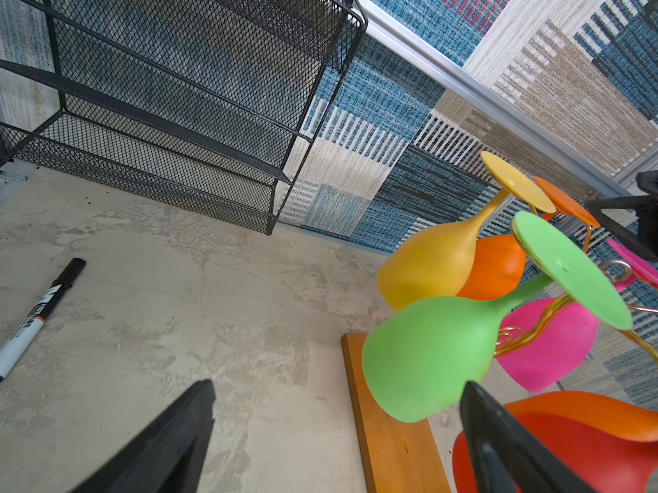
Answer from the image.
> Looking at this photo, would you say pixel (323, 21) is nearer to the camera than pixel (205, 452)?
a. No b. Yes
a
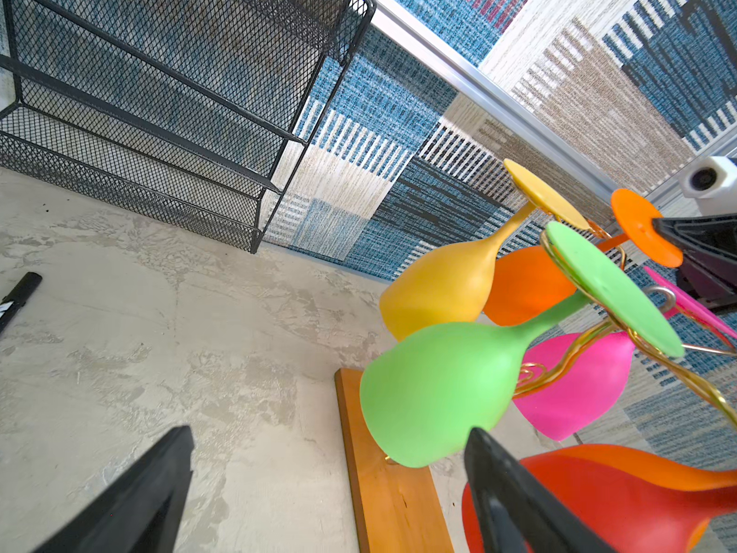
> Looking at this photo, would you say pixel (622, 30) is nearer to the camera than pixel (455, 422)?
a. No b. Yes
a
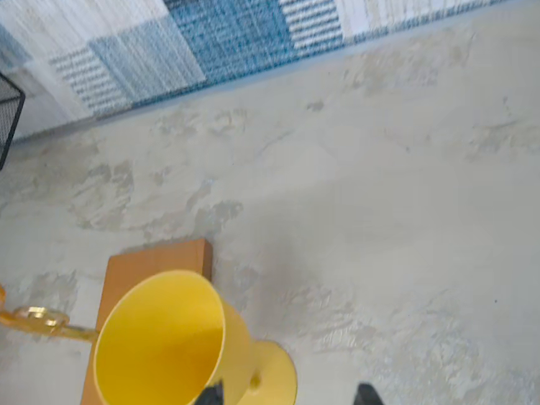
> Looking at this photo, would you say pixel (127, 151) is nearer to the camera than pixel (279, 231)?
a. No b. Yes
a
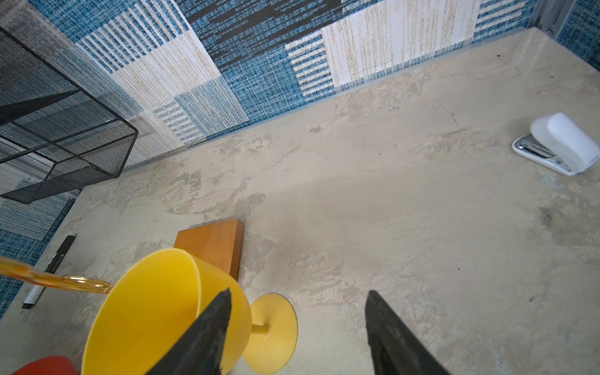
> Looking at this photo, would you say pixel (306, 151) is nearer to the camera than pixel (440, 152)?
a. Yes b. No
b
